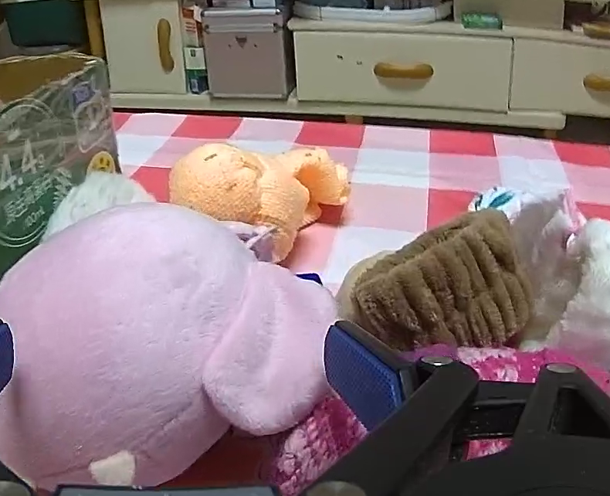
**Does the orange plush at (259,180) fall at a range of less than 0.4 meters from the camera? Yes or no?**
yes

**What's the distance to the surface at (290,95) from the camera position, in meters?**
1.327

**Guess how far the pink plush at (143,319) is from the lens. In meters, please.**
0.154

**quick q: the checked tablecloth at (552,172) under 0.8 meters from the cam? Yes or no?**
yes

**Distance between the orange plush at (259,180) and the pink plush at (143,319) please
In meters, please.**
0.135

